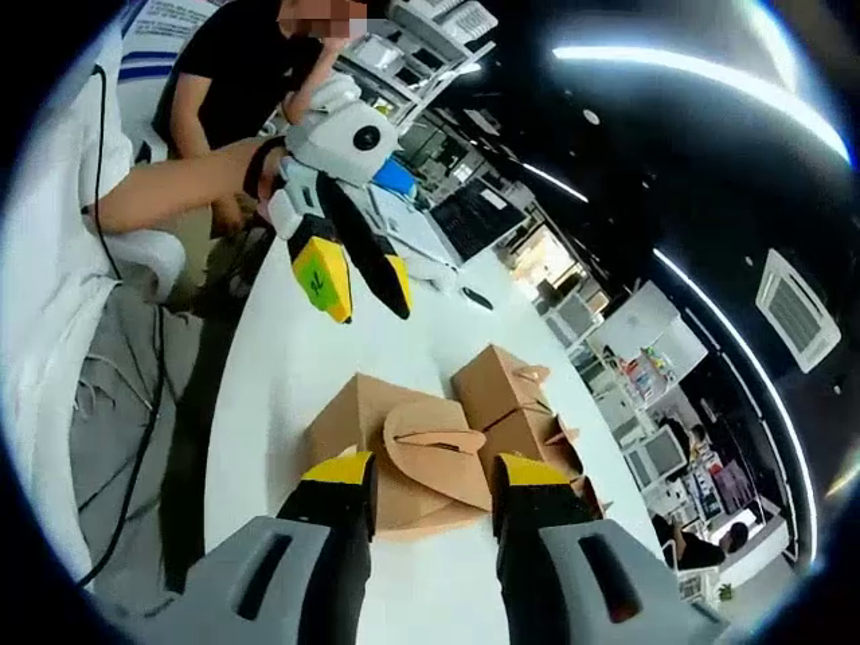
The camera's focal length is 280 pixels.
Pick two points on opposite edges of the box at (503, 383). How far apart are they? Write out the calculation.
Real size ≈ 12.5 cm
Opposite edges: (458, 395), (548, 372)
Apparent size = sqrt((548 - 458)^2 + (395 - 372)^2) = 93 px
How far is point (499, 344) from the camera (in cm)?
62.8
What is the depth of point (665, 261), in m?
3.23
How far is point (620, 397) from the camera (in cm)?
266.4
